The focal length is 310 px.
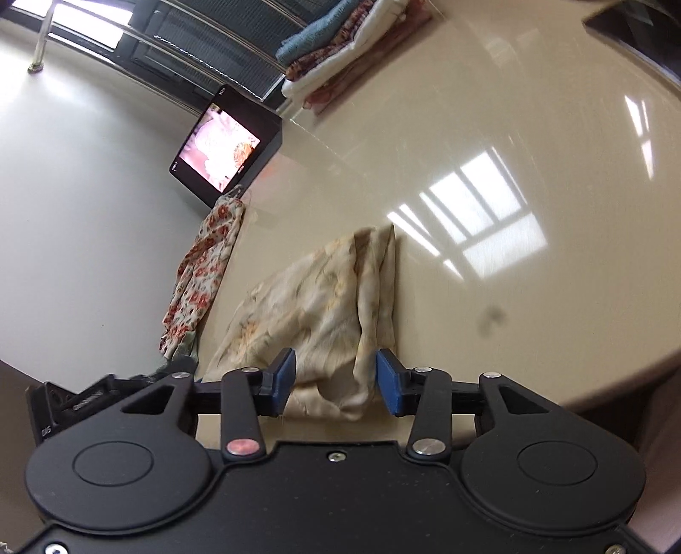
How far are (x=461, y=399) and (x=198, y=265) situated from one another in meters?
0.565

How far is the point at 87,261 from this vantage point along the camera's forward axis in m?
0.534

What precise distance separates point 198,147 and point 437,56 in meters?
0.632

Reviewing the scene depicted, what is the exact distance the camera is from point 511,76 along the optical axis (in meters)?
0.184

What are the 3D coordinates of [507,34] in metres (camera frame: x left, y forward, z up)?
(-0.168, 0.203, 0.237)

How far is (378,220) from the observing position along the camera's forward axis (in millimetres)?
241

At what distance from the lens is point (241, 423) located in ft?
0.206

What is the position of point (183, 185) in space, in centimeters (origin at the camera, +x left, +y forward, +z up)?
(43.6, 81.0, 26.6)

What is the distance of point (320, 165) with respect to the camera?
38.2 centimetres

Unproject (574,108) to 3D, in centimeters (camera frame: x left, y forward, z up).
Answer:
(-14.8, 13.2, 10.5)

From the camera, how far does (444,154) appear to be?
0.696ft

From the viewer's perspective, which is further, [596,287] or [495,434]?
[596,287]

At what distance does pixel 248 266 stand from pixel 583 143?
15.58 inches

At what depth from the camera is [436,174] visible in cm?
21.0

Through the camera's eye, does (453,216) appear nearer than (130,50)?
Yes

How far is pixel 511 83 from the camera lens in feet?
0.597

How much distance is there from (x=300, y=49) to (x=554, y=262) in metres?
0.491

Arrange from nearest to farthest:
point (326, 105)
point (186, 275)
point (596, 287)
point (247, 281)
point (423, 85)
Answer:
point (596, 287), point (423, 85), point (247, 281), point (326, 105), point (186, 275)

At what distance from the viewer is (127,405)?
6.4cm

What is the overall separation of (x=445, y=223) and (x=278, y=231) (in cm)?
24.8

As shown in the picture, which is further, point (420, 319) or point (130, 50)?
point (130, 50)

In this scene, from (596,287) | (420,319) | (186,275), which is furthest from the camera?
(186,275)

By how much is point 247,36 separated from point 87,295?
0.720 metres
